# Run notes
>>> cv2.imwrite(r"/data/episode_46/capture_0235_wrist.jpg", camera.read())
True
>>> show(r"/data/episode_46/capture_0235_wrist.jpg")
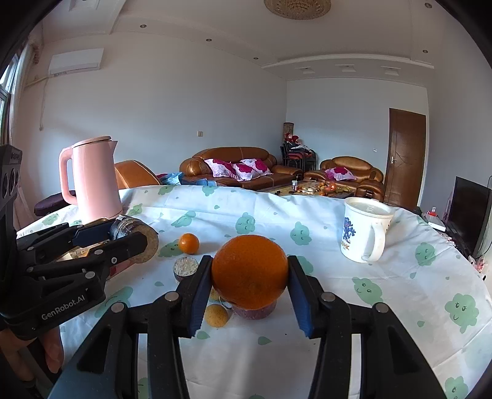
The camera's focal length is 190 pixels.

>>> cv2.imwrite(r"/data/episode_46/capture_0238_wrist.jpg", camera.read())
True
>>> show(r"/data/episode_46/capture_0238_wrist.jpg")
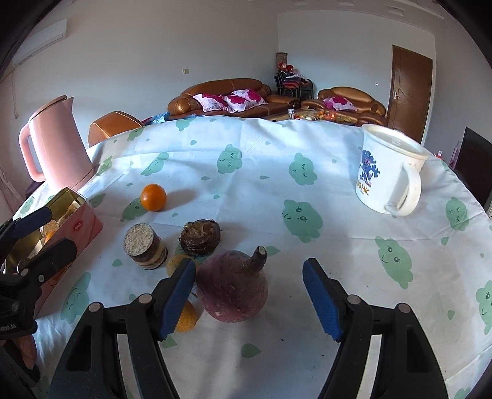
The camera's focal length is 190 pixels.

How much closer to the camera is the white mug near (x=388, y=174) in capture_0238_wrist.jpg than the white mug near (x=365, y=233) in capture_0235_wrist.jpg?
9.2 cm
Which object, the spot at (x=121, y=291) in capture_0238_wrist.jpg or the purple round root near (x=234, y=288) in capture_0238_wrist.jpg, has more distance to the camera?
The spot at (x=121, y=291) in capture_0238_wrist.jpg
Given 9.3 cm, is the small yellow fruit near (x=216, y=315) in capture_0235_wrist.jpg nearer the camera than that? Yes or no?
No
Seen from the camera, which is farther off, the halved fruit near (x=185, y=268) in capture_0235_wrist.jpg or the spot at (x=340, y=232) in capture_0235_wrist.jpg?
The spot at (x=340, y=232) in capture_0235_wrist.jpg
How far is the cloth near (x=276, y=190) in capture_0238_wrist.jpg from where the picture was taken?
24.7 cm
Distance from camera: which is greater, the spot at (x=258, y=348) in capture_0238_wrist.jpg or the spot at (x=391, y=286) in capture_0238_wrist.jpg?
The spot at (x=391, y=286) in capture_0238_wrist.jpg
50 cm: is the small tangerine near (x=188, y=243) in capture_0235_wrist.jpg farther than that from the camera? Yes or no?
No
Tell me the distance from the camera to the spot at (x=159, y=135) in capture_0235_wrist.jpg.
234.1 cm
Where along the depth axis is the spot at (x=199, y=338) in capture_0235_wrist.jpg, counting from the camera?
15.6 cm
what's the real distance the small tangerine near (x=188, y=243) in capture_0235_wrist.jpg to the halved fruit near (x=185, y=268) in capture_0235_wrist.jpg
8.0 cm
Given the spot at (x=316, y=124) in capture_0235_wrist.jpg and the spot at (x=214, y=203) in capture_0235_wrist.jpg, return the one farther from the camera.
The spot at (x=316, y=124) in capture_0235_wrist.jpg
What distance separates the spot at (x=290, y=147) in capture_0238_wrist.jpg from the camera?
29.4 cm
